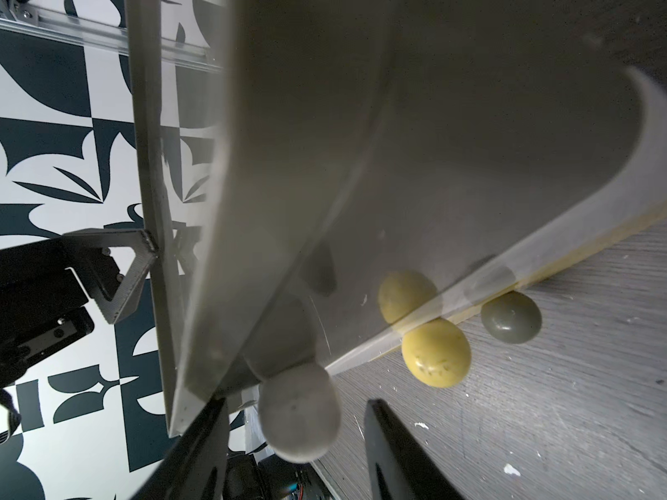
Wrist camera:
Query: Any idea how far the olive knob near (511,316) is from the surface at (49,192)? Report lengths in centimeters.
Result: Approximately 76.4 cm.
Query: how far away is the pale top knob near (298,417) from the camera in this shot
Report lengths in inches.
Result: Approximately 3.3 in.
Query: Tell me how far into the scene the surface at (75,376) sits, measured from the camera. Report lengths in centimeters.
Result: Approximately 53.6 cm.
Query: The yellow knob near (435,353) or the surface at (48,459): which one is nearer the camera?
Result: The yellow knob near (435,353).
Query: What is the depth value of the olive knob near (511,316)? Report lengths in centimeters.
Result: Approximately 16.9 cm.
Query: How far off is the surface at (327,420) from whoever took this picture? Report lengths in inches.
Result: Approximately 3.4 in.
